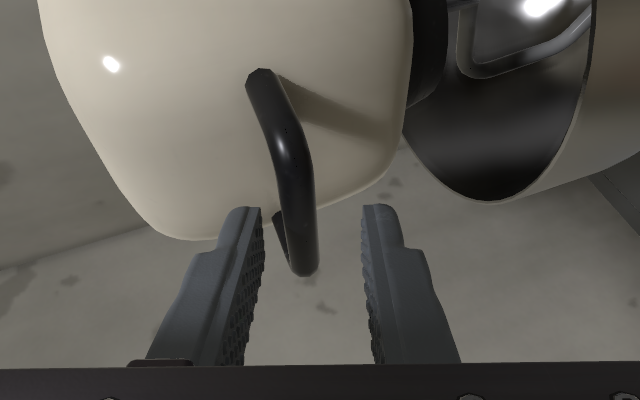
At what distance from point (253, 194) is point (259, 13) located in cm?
6.7

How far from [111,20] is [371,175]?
113 mm

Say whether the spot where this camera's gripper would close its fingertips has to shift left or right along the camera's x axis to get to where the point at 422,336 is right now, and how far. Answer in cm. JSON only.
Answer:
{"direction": "right", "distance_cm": 2.3}

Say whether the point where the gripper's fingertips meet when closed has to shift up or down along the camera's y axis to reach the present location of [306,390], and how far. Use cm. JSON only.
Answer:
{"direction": "down", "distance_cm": 1.6}

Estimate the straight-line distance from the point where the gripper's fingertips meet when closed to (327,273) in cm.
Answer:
63.5

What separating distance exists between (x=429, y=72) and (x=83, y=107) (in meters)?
0.13

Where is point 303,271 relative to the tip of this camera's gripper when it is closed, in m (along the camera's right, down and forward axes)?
(-0.003, 0.015, 0.014)

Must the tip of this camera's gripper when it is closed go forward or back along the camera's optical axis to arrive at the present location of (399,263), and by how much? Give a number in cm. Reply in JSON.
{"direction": "back", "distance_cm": 4.0}

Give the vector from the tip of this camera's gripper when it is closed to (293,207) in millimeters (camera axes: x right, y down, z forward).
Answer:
(-5, -8, -18)

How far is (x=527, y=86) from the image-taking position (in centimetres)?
32.5

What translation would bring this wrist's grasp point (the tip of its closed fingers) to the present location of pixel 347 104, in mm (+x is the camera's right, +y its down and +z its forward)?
(12, -43, 5)

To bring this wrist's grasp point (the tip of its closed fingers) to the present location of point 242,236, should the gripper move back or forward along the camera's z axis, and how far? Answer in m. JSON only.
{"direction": "back", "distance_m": 0.022}

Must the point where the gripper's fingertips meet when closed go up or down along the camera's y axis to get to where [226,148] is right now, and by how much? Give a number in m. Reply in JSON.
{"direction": "up", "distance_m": 0.027}

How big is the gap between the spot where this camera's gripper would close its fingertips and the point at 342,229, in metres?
0.68

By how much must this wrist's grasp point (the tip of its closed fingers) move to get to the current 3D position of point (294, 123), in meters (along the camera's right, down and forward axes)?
(-0.004, -0.031, -0.028)

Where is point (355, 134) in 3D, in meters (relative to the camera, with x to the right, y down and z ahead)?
(0.013, -0.024, 0.182)

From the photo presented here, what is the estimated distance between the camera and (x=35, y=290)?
2.591 feet

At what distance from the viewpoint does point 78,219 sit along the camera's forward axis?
2.580 feet

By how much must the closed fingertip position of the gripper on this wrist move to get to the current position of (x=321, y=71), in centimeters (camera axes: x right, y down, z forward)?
(0.3, -5.1, -0.9)

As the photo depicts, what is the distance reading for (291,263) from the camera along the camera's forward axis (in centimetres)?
17.7
